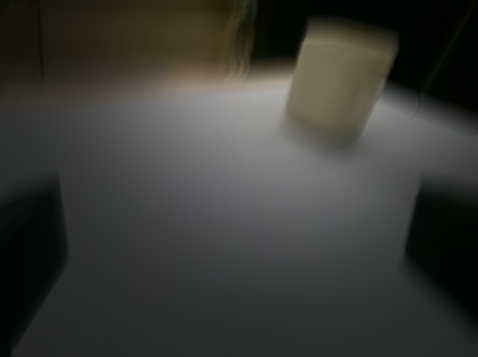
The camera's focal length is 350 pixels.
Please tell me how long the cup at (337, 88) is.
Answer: about 133mm
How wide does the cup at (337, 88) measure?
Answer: about 94mm
